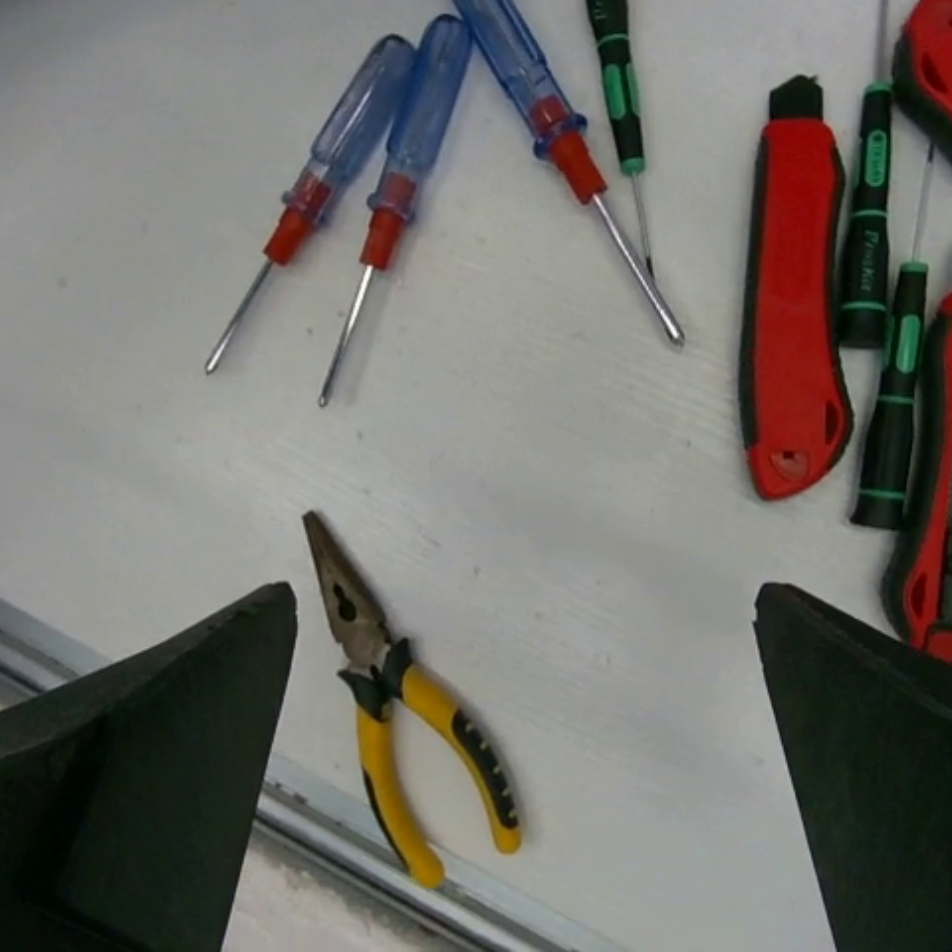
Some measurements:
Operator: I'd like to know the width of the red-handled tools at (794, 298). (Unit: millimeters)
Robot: 33 mm, roughly.
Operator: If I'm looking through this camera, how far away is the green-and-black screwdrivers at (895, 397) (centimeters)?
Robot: Depth: 28.2 cm.
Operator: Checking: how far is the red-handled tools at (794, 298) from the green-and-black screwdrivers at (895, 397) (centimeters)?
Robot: Close to 5.1 cm.
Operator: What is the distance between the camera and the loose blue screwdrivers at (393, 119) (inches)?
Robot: The loose blue screwdrivers at (393, 119) sits about 12.4 in away.
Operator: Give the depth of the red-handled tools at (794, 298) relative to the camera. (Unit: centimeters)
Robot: 28.1 cm or so.
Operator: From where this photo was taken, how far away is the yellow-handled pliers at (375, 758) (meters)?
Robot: 0.318 m.
